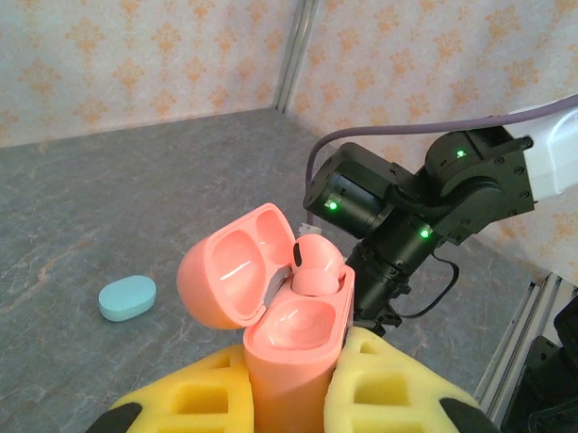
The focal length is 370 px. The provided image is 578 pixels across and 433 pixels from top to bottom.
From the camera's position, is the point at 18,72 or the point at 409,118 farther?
the point at 409,118

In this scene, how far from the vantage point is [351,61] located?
84.8cm

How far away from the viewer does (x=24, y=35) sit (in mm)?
520

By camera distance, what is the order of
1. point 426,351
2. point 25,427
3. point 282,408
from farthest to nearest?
point 426,351 > point 25,427 > point 282,408

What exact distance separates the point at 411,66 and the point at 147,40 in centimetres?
51.5

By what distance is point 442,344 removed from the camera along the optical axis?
1.605ft

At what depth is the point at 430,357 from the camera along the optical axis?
18.35 inches

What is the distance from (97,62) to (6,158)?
0.687ft

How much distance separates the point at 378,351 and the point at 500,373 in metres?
0.504

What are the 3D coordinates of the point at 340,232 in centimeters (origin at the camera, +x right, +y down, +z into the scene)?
(8.7, 2.6, 62.4)

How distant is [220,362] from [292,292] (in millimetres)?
27

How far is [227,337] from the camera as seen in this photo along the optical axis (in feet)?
1.352

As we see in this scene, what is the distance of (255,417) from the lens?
78 millimetres

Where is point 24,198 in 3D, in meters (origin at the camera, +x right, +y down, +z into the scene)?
(-0.357, -0.025, 0.492)

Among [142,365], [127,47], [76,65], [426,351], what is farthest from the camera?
[127,47]

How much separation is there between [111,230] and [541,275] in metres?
0.763

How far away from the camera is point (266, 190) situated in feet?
2.168

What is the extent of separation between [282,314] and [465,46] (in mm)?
765

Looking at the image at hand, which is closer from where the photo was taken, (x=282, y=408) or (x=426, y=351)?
(x=282, y=408)

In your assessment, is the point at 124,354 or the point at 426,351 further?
the point at 426,351

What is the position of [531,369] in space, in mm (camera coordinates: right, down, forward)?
(319, 202, 484)

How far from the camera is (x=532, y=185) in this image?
27.1cm

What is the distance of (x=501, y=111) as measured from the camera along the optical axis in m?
0.684
